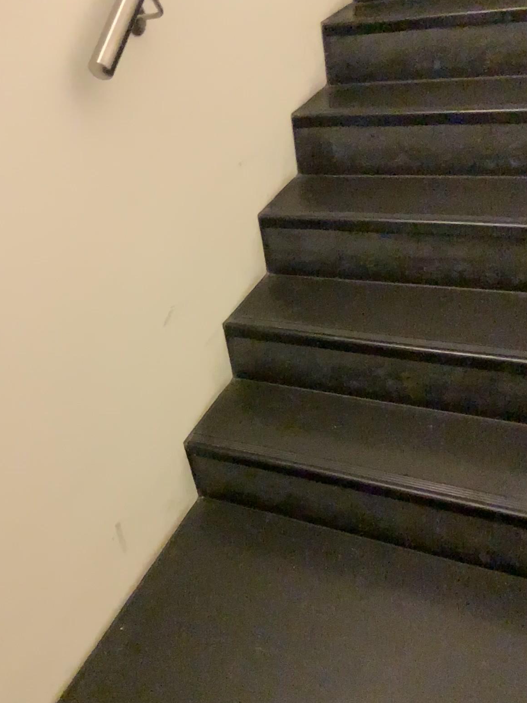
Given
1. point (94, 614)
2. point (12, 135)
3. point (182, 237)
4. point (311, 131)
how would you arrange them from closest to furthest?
point (12, 135) → point (94, 614) → point (182, 237) → point (311, 131)

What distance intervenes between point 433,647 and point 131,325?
33.7 inches

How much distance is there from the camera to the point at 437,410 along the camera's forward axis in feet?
5.32

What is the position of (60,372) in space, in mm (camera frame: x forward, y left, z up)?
(1278, 364, -39)

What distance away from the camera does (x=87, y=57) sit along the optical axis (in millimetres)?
1224

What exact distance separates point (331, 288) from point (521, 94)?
665 millimetres

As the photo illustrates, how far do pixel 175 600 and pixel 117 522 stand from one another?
215 millimetres

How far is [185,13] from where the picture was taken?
4.89 feet

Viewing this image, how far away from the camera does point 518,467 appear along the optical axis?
4.76 ft

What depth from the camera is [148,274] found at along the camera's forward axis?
4.88ft

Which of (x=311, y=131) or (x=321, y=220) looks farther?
(x=311, y=131)

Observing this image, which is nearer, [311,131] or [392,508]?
[392,508]

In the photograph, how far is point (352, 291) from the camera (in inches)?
72.3

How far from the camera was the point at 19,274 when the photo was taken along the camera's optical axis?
1155 mm

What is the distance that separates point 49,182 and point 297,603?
37.5 inches

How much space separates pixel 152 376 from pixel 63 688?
644mm

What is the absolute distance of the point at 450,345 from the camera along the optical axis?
157 cm

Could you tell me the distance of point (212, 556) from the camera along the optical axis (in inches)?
63.6

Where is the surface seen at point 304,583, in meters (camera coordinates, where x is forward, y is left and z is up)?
(1.52, -0.09, -0.49)

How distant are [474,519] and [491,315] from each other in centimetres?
48

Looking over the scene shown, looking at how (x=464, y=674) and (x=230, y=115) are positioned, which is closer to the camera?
(x=464, y=674)

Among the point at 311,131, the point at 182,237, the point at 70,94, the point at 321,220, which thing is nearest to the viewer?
the point at 70,94

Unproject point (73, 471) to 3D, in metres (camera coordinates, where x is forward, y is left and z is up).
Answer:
(1.34, 0.36, -0.23)
